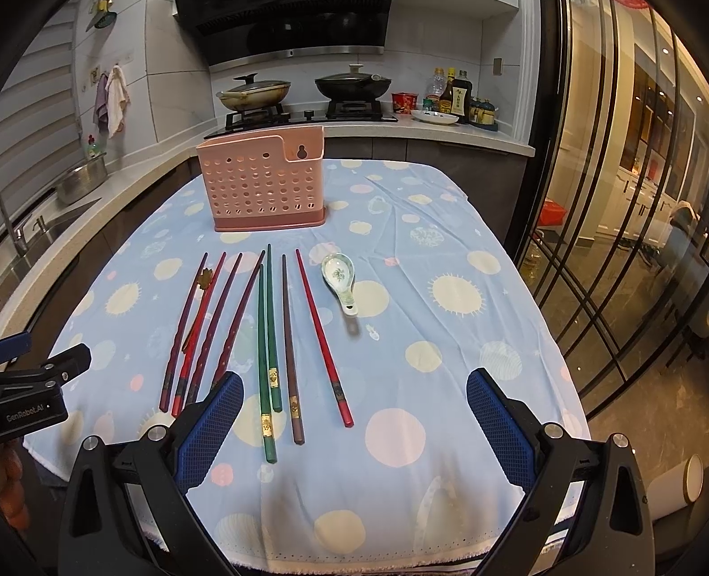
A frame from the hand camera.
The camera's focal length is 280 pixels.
How far does the spot at (386, 240) lie from the point of view of this shot in centimeters? Number only.
38.6
Which is closest to the camera between the spot at (399, 245) and the spot at (255, 128)?
spot at (399, 245)
Work out how far the spot at (282, 476) is from the camera's viewpoint. Report lengths in centimeters. Number only.
16.2
